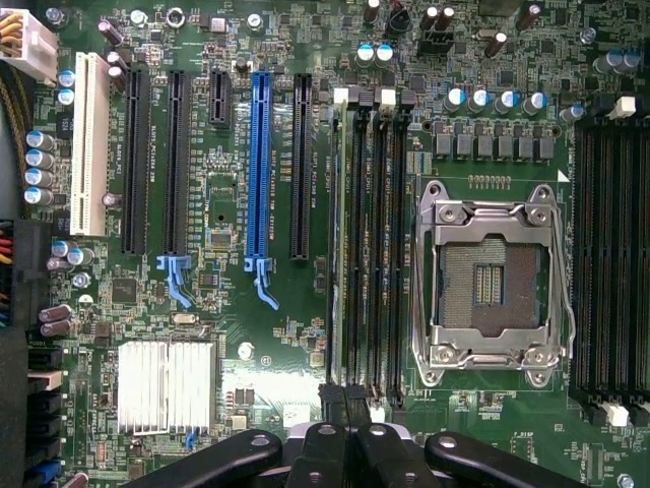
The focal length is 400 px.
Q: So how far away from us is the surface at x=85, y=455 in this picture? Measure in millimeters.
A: Its depth is about 201 mm.
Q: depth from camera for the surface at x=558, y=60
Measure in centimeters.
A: It's 20.8 cm away.
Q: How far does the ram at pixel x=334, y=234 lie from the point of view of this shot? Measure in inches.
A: Somewhere near 8.0 in.
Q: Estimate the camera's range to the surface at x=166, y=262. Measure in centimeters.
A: It's roughly 19.1 cm from the lens.
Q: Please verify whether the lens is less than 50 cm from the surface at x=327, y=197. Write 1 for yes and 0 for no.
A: 1
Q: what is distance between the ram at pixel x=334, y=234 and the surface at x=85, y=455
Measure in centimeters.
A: approx 17.0 cm
